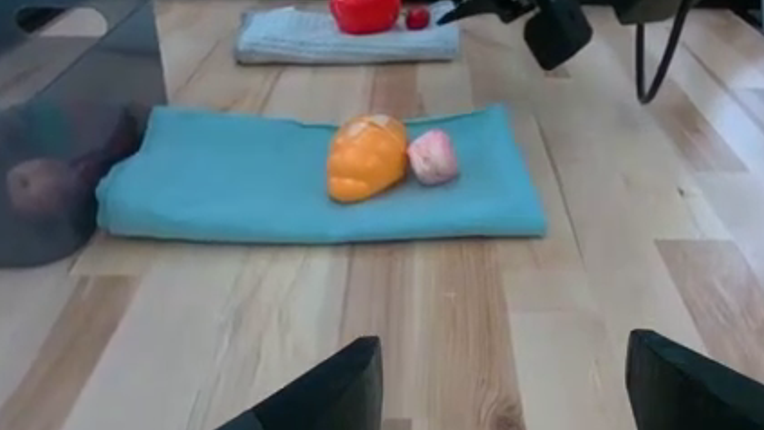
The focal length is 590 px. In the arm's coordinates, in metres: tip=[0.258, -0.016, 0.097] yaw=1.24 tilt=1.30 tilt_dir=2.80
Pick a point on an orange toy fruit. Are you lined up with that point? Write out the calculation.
Orange toy fruit: at (367, 145)
Where the gripper would land if it went straight down: below the picture
Offset right in the picture ≈ -0.053 m
Offset up in the picture ≈ 0.221 m
Picture right, in the arm's axes = (cos(yaw), sin(yaw)) = (cos(1.24), sin(1.24)) = (0.325, 0.946)
Picture up, in the arm's axes = (-sin(yaw), cos(yaw)) = (-0.946, 0.325)
Move = offset right * picture right + offset up * picture up = -0.053 * (0.325, 0.946) + 0.221 * (-0.946, 0.325) = (-0.226, 0.022) m
New position = tip + move = (0.258, -0.016) + (-0.226, 0.022) = (0.032, 0.006) m
Distance to move = sqrt((-0.226)^2 + 0.022^2) = 0.227 m
Lined up (within 0.02 m)? 0.227 >= 0.02, so no
